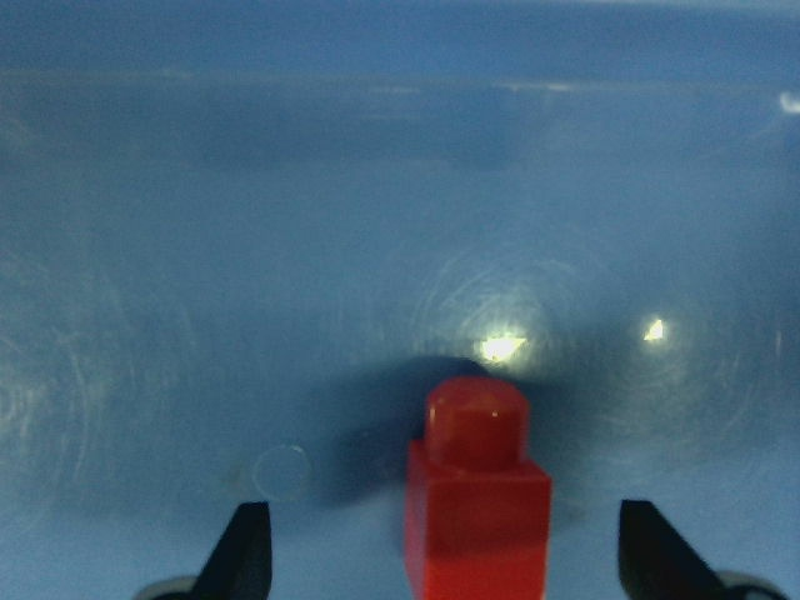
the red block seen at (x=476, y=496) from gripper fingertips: 2.0 centimeters
